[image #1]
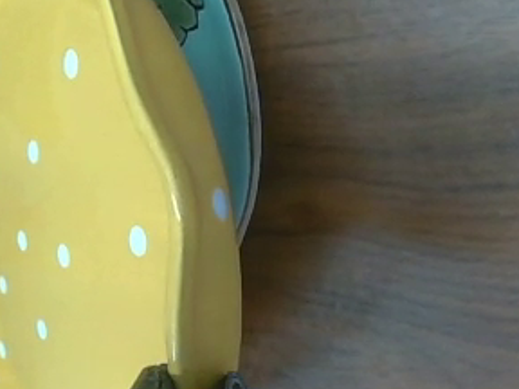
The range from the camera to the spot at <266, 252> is 0.25 m.
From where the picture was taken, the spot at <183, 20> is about 0.22 m away.
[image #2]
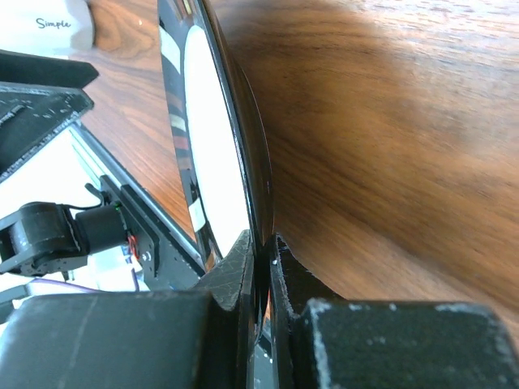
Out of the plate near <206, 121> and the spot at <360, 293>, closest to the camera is the spot at <360, 293>.
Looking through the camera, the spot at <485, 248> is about 0.13 m away.
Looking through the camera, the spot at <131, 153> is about 0.43 m away.
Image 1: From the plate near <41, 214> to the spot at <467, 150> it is 0.13 m.
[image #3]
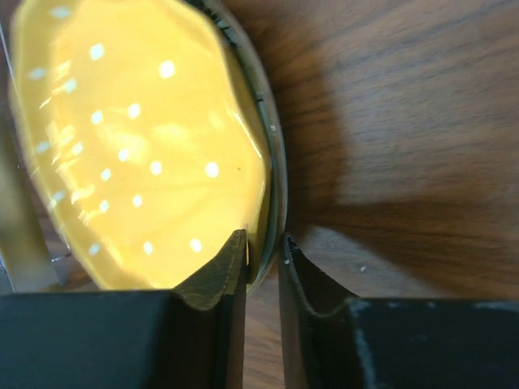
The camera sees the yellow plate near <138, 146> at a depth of 0.19 m.
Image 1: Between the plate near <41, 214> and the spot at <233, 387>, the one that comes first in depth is the spot at <233, 387>.
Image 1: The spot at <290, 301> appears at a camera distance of 0.25 m.
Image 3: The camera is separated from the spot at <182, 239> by 0.18 m.
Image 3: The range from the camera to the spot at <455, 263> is 0.13 m.
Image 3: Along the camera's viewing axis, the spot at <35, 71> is 0.20 m out.
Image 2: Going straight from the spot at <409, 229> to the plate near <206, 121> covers 0.15 m.
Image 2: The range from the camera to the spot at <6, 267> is 0.36 m.
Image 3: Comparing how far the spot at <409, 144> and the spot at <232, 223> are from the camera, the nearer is the spot at <409, 144>.
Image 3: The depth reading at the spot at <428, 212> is 0.13 m.
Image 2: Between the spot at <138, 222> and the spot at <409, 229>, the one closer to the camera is the spot at <409, 229>.
